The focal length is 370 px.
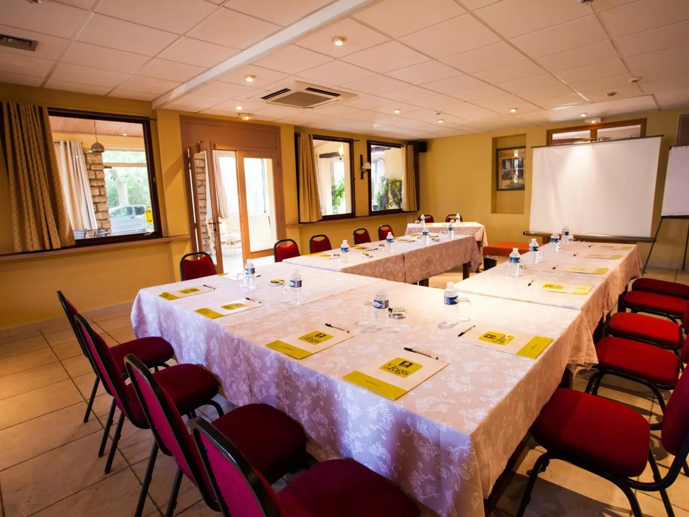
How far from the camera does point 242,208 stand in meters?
6.01

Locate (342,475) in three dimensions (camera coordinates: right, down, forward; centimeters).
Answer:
(-1, 71, 122)

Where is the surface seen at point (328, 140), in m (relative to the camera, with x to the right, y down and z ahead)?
(-0.32, -2.37, 7.46)

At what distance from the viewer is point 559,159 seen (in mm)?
6964

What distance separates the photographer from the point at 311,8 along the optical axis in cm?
248

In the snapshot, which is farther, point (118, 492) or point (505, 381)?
point (118, 492)

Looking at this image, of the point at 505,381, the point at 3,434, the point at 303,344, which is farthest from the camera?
the point at 3,434

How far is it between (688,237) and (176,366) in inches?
300

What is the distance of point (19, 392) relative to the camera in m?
2.93

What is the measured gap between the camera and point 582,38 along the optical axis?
2985 millimetres

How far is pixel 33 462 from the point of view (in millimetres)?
2151

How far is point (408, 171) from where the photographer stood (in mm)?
8971

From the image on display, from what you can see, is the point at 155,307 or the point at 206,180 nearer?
the point at 155,307

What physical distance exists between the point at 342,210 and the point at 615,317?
235 inches

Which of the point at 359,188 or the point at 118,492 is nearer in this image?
the point at 118,492

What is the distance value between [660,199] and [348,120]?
18.3ft

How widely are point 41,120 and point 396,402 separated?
4991 mm

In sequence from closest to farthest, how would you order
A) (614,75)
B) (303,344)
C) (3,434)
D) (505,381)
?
(505,381), (303,344), (3,434), (614,75)

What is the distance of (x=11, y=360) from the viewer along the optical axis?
3.52 metres

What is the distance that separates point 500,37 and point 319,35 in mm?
1439

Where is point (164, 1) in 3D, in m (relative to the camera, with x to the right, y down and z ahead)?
(-1.10, -1.57, 2.29)

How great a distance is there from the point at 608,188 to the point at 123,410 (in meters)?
7.66

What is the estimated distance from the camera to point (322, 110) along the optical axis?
17.9ft
